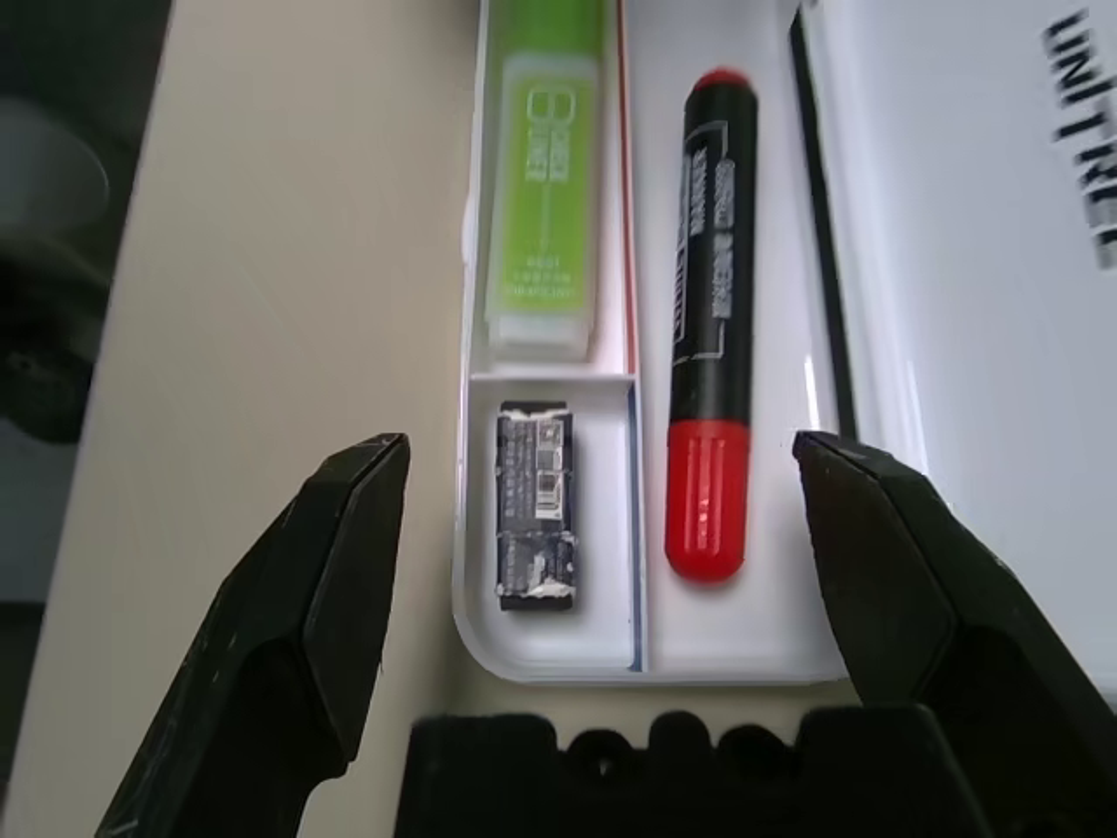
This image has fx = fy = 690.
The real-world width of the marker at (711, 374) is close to 1.6 centimetres.
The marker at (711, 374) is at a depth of 14.4 centimetres.
